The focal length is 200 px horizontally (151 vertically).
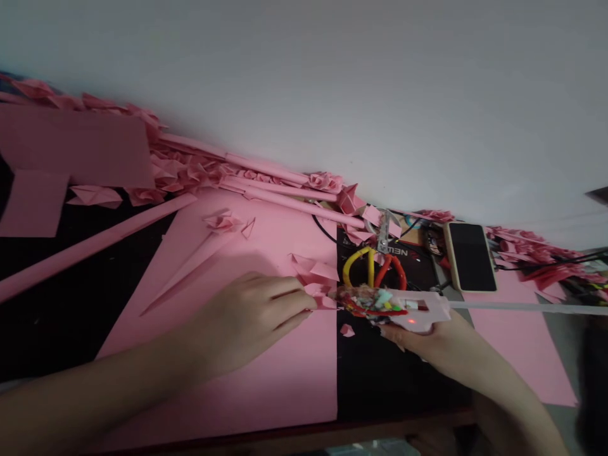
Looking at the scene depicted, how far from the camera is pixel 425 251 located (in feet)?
1.262

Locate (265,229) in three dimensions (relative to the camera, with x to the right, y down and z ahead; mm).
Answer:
(-53, 4, 274)

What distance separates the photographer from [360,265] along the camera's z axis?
0.315m

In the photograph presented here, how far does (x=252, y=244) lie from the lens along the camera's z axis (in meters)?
0.253

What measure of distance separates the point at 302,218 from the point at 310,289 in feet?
0.461

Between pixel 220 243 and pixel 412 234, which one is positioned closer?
pixel 220 243

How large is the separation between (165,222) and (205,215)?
0.143ft

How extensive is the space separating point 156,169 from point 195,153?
0.052m

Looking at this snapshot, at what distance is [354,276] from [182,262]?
237mm

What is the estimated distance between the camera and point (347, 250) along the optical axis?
0.307 meters

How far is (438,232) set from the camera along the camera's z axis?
1.334 feet

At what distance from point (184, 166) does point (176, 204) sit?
0.058m

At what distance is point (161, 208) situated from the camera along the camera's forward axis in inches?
8.62

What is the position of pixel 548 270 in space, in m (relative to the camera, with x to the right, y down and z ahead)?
(0.571, 0.133, 0.474)

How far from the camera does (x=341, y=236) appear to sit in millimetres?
325

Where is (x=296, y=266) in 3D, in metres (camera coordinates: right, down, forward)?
(-0.009, 0.068, 0.260)

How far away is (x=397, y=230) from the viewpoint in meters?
0.366

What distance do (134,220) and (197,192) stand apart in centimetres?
8.1

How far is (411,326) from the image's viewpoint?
0.195 m
